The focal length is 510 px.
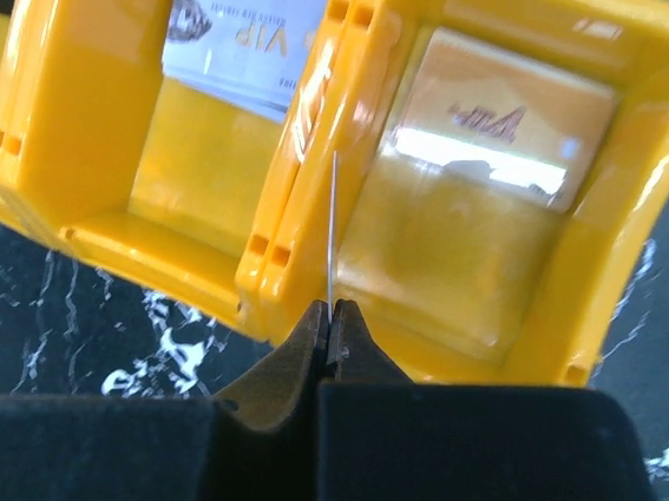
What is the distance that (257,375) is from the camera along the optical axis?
3.51 inches

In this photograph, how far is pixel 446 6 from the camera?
206mm

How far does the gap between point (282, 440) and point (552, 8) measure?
0.579ft

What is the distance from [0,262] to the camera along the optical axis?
1.052 ft

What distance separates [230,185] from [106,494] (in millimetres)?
250

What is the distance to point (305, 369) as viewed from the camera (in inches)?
3.60

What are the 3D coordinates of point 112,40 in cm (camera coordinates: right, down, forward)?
(-9.8, -9.3, 22.9)

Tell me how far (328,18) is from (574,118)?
0.398 feet

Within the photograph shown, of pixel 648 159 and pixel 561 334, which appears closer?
pixel 648 159

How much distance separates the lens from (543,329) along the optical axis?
8.27 inches

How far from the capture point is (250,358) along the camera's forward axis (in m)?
0.288

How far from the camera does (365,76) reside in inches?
7.21

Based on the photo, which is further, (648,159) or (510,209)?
(510,209)

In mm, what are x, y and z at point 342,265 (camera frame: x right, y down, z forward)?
(5, 8, 263)

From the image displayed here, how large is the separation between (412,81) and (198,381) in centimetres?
20.1

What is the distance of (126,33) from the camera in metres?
0.235

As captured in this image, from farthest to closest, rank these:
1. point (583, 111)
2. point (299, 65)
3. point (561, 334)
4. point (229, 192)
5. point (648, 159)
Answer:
1. point (229, 192)
2. point (299, 65)
3. point (583, 111)
4. point (561, 334)
5. point (648, 159)

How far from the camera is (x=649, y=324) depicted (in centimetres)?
23.5

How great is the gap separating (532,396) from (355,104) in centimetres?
16.6

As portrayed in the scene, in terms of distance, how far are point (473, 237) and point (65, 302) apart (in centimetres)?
24.1

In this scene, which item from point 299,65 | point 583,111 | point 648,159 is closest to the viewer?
point 648,159

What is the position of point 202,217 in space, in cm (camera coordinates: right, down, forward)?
(-7.0, -1.8, 27.8)

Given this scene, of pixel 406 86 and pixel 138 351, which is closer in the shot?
pixel 406 86
